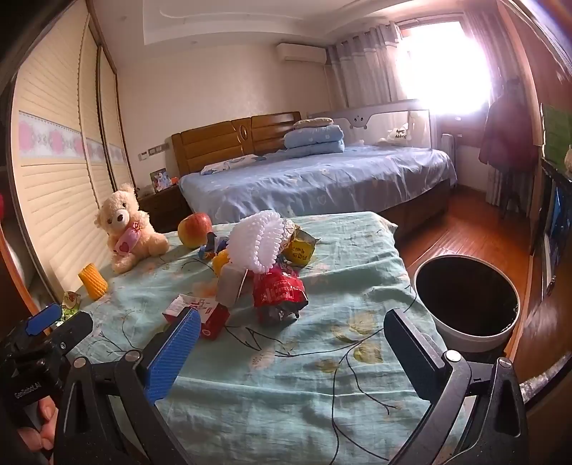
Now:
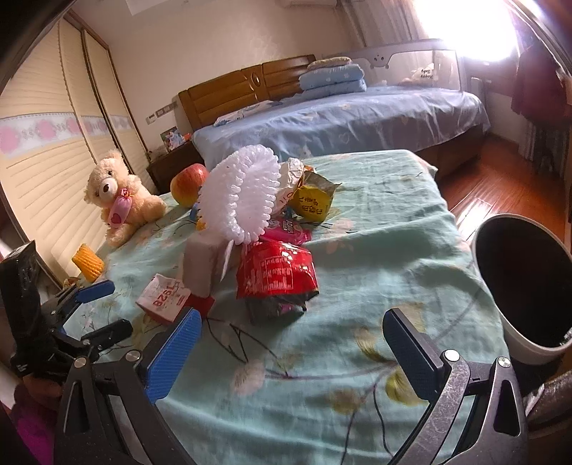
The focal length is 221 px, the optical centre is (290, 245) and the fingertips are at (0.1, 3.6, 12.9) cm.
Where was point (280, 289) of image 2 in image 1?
[287, 298]
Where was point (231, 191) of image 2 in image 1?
[256, 238]
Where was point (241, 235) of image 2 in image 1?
[259, 267]
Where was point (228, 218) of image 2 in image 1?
[253, 255]
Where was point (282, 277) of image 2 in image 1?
[287, 291]
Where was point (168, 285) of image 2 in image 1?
[193, 302]
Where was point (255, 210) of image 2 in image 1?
[268, 252]
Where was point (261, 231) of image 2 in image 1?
[271, 266]
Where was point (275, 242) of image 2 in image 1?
[280, 273]
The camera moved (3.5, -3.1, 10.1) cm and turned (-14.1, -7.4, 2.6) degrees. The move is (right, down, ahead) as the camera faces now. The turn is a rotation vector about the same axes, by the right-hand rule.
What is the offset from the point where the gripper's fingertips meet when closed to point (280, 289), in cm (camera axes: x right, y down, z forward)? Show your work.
In image 1: (287, 298)
Lens distortion: small
With the camera's turn undone = (287, 298) rotated by (14.1, 7.4, -2.6) degrees = (317, 242)
Shift in y = 242 - 289 = -47 px
Pixels from centre = 242 - 245 = -3 px
Depth = (focal length · move down - pixels from centre · move ahead) / shift = (221 · (-3.1) - (-3) · 10.1) / (-47) = (-685.1 - (-30.3)) / (-47) = -654.8 / (-47) = 13.9 cm
Right of the camera = (x - centre x) · depth / focal length = (280 - 290) · 13.9 / 221 = -0.6 cm
Down from the camera = (y - centre y) · depth / focal length = (289 - 245) · 13.9 / 221 = 2.8 cm
Offset = (right, down, depth) - fingertips = (-0.6, 2.8, 13.9) - (0.1, 3.6, 12.9) = (-0.7, -0.8, 1.0) cm
Between the fingers? maybe
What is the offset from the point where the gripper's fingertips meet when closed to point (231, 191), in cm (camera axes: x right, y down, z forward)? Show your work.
In image 1: (256, 238)
Lens distortion: small
With the camera's turn undone = (256, 238) rotated by (14.1, 7.4, -2.6) degrees = (283, 183)
Shift in x = 283 - 231 = 52 px
Pixels from centre = 283 - 290 = -7 px
Depth = (focal length · move right - pixels from centre · move ahead) / shift = (221 · 3.5 - (-7) · 10.1) / 52 = (773.5 - (-70.7)) / 52 = 844.2 / 52 = 16.2 cm
Right of the camera ≈ -4.6 cm
Down from the camera ≈ -4.2 cm
Offset = (right, down, depth) - fingertips = (-4.6, -4.2, 16.2) - (0.1, 3.6, 12.9) = (-4.7, -7.8, 3.3) cm
Between the fingers? no
